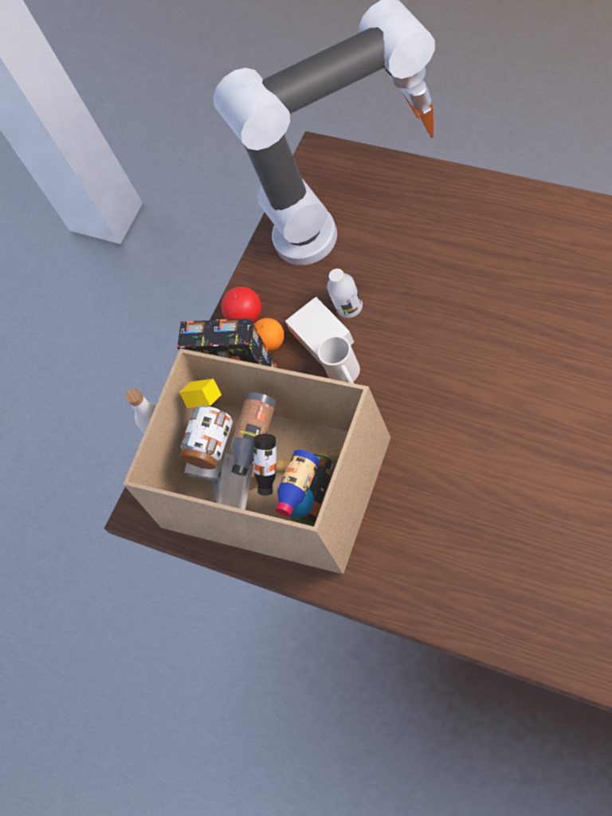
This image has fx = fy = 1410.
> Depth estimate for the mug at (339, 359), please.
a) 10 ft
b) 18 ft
a
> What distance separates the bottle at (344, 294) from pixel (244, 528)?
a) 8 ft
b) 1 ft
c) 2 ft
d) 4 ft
c
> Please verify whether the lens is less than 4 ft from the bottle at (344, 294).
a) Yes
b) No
b
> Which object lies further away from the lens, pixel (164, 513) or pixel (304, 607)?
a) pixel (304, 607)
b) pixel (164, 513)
a
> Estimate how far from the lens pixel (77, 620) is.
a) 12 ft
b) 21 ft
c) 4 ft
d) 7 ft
a
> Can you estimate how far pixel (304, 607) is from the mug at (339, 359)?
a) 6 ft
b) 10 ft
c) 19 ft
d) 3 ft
d
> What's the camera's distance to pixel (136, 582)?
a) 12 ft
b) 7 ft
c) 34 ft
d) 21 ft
a
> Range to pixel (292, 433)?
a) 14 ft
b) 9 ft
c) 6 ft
b
